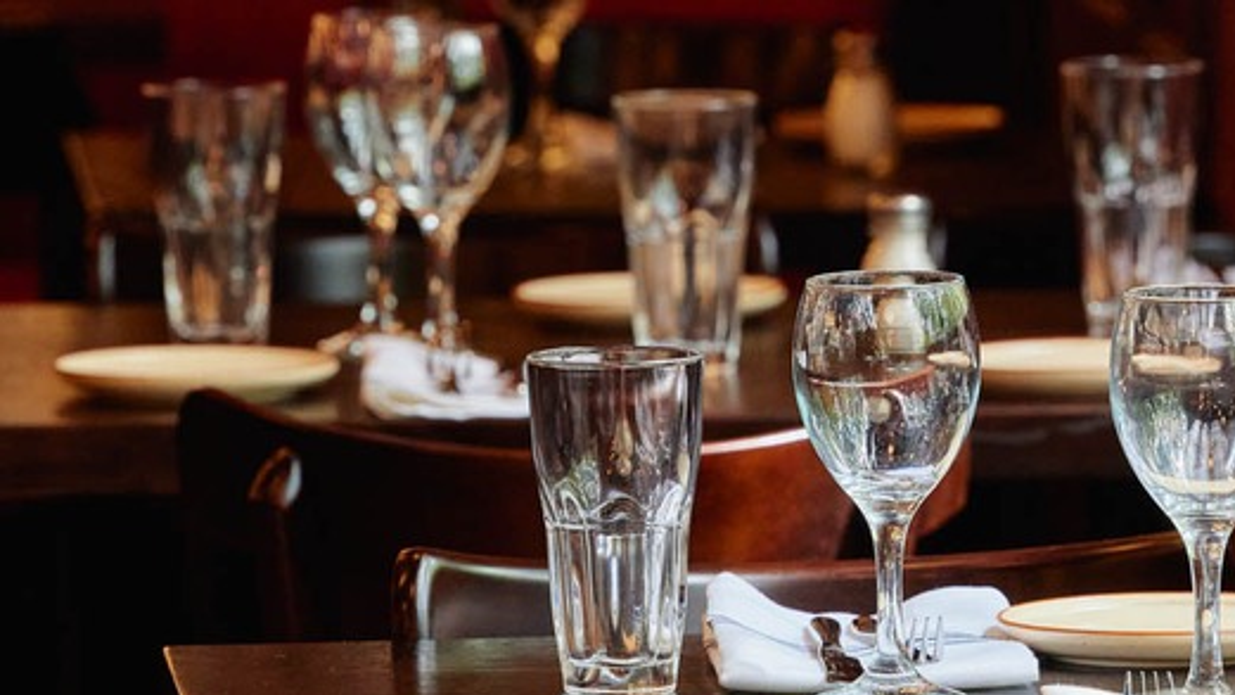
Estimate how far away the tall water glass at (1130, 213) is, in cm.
378.5
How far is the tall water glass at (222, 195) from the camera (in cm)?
375.2
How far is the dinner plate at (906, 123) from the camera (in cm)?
658.8
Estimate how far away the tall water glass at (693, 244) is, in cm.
359.7
